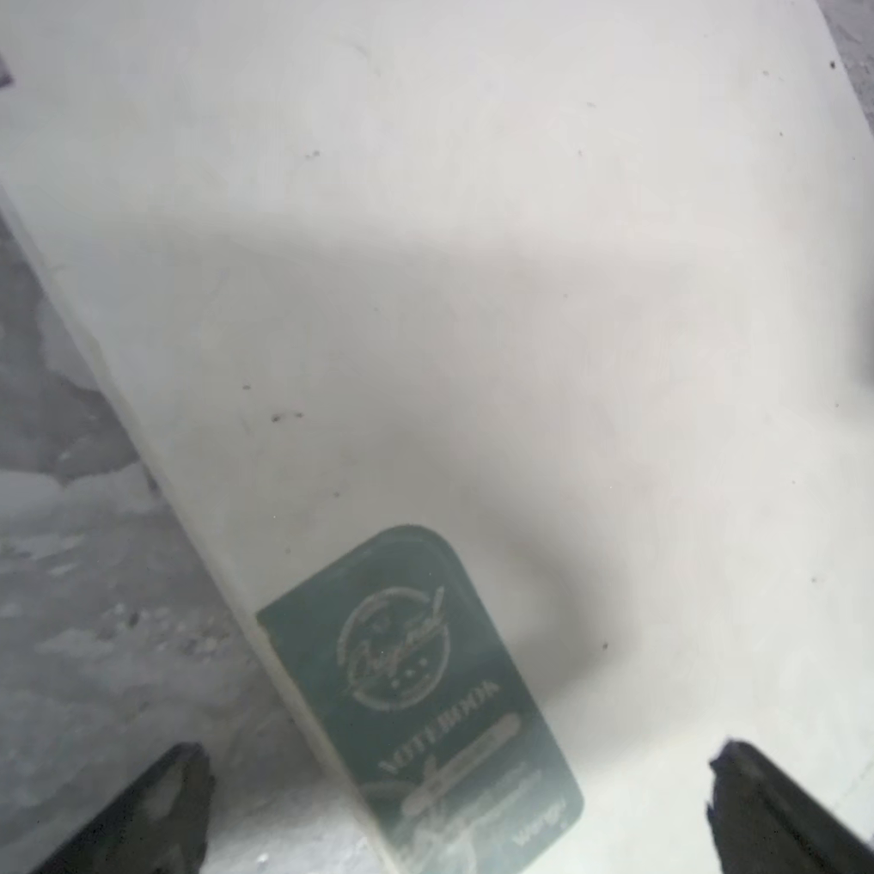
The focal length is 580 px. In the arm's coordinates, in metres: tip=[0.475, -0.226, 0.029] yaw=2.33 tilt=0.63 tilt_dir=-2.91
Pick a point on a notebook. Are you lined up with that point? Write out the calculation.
Notebook: at (479, 266)
Going straight down, the gripper lands at: (436, 739)
Error right in the image ≈ 0.007 m
Error up in the image ≈ 0.084 m
Image right, in the arm's axes = (cos(yaw), sin(yaw)) = (cos(2.33), sin(2.33)) = (-0.688, 0.725)
Image up, in the arm's axes = (-sin(yaw), cos(yaw)) = (-0.725, -0.688)
Move = error right × image right + error up × image up = 0.007 × (-0.688, 0.725) + 0.084 × (-0.725, -0.688) = (-0.066, -0.053) m
New position = tip + move = (0.475, -0.226) + (-0.066, -0.053) = (0.409, -0.279) m
Distance to move = √((-0.066)² + (-0.053)²) = 0.085 m
Lined up (within 0.02 m)? 0.085 ≥ 0.02, so no
